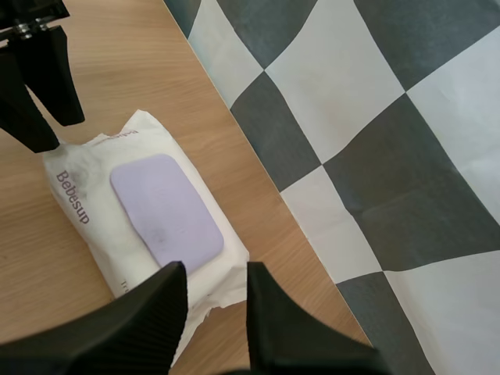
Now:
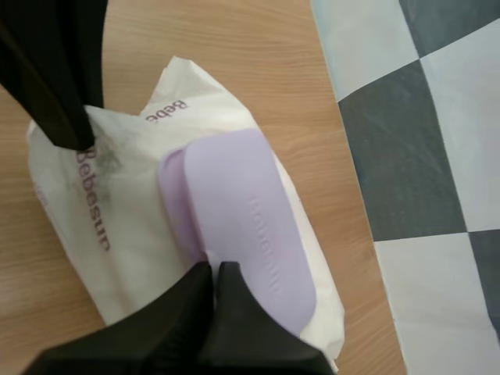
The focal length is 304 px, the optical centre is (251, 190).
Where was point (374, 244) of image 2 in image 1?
[280, 193]
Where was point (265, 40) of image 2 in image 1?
[166, 82]
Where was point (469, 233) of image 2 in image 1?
[323, 165]
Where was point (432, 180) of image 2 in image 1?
[295, 140]
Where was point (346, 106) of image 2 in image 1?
[235, 110]
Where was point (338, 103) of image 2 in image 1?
[230, 109]
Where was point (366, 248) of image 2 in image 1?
[275, 197]
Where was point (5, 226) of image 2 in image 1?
[39, 227]
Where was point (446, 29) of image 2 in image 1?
[271, 50]
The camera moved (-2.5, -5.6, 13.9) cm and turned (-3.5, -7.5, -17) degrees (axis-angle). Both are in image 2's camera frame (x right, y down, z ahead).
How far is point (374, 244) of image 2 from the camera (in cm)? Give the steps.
Same point in image 1: (280, 193)
Lens distortion: small
With the camera's turn undone = (280, 193) rotated by (3.5, 7.5, 17) degrees = (321, 189)
Parallax in y = 189 − 244 = -55 px
Pixels from centre = 189 − 190 = -1 px
Depth = (focal length × move down − pixels from centre × move ahead) / parallax = (304 × (-5.6) − (-1) × 13.9) / (-55) = (-1702.4 − (-13.9)) / (-55) = -1688.5 / (-55) = 30.7 cm
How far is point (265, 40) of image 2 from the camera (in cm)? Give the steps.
Same point in image 1: (166, 82)
Lens distortion: small
With the camera's turn undone = (166, 82) rotated by (3.5, 7.5, 17) degrees = (243, 49)
Parallax in x = 243 − 265 = -22 px
Pixels from centre = 243 − 251 = -8 px
Depth = (focal length × move right − pixels from centre × move ahead) / parallax = (304 × (-2.5) − (-8) × 13.9) / (-22) = (-760 − (-111.2)) / (-22) = -648.8 / (-22) = 29.5 cm
